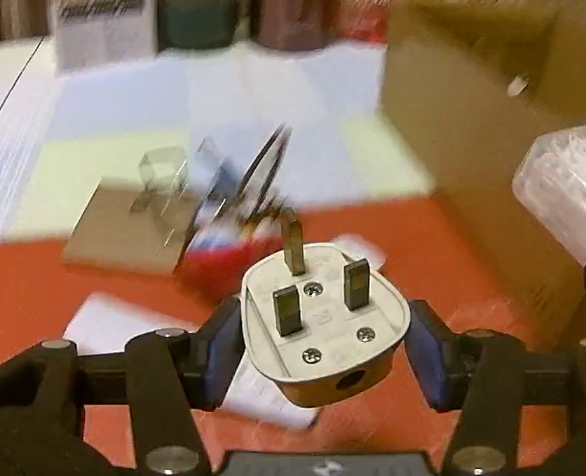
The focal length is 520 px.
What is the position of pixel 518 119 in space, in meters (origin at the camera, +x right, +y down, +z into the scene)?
(0.136, -0.070, 0.290)

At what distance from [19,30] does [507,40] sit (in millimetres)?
1321

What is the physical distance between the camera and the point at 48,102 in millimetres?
523

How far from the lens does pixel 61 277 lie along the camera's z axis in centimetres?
33.6

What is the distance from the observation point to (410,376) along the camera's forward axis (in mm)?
290

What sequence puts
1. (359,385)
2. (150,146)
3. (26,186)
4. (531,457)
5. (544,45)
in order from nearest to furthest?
(359,385), (531,457), (26,186), (150,146), (544,45)

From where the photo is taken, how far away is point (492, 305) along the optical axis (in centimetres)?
33.3

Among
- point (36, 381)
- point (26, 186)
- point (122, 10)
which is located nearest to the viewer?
point (36, 381)

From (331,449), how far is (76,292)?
19.1 cm

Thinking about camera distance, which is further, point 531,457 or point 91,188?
point 91,188

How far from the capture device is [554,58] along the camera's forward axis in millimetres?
514

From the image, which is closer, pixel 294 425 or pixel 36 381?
pixel 36 381

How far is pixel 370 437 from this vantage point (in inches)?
10.18

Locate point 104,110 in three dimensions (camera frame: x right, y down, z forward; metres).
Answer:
(-0.201, -0.130, 0.516)

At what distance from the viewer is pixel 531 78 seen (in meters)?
0.54

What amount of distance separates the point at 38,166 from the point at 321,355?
15.28 inches

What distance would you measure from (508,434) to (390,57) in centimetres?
46.3

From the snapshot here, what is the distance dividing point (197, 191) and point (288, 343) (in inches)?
11.21

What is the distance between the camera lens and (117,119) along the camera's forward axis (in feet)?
1.65

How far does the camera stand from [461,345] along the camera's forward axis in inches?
4.31

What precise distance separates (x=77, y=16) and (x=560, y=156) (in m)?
0.56

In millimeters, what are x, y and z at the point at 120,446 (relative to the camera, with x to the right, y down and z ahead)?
(-89, 108, 244)

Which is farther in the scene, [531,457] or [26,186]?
[26,186]
